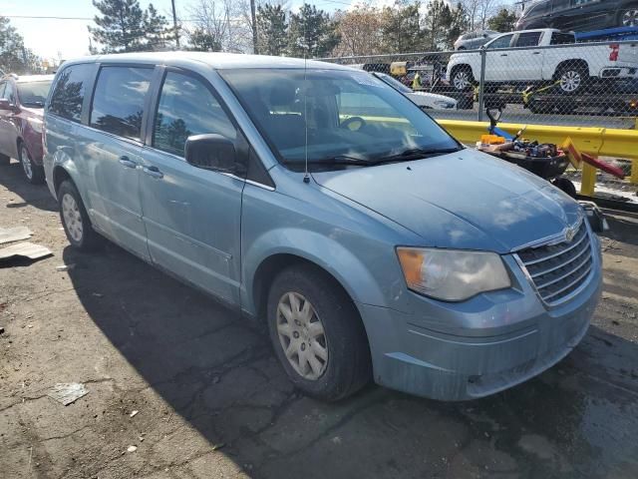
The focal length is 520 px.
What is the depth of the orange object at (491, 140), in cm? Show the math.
Endpoints: (479, 139), (505, 140)
True size ≈ 29.5 cm
Size in the image = √((505 - 479)² + (140 - 139)²) = 26 px
Distance = focal length × true size / size in the image = 520 × 29.5 / 26 = 590.0 cm
